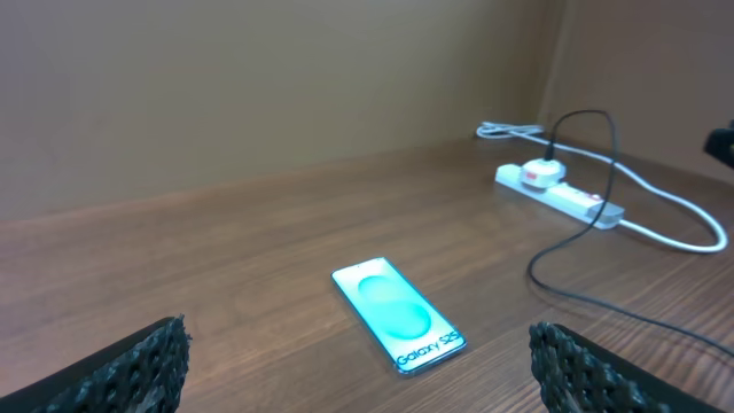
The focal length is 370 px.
The plug at x=544, y=172, length end to end?
[A] 0.067 metres [B] 0.142 metres
Answer: [A] 0.067 metres
Which is nearest the camera out of the phone at x=419, y=339 and the plug at x=544, y=172?
[A] the plug [B] the phone
Answer: [B] the phone
